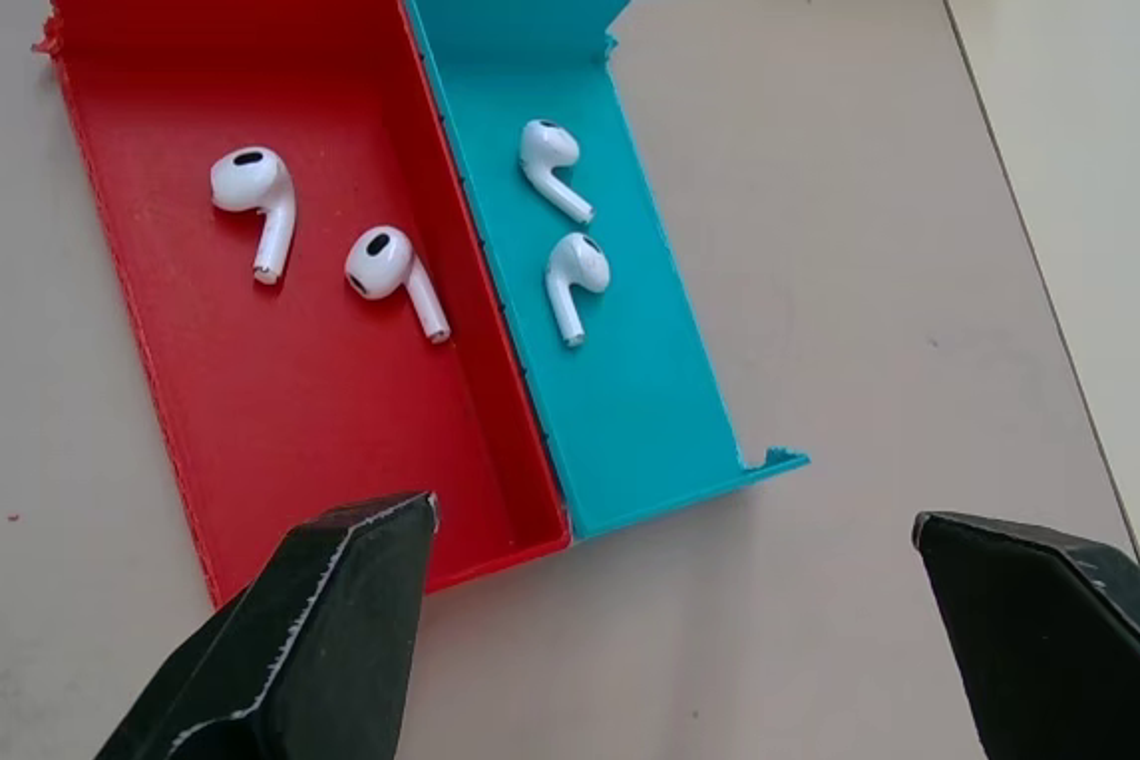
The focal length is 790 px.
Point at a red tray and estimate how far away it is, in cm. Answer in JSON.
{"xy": [182, 456], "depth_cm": 17.2}
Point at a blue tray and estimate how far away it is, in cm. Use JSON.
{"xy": [677, 428], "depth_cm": 23.2}
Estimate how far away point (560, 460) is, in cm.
17.9
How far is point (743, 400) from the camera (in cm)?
24.7
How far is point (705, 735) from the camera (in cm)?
21.4
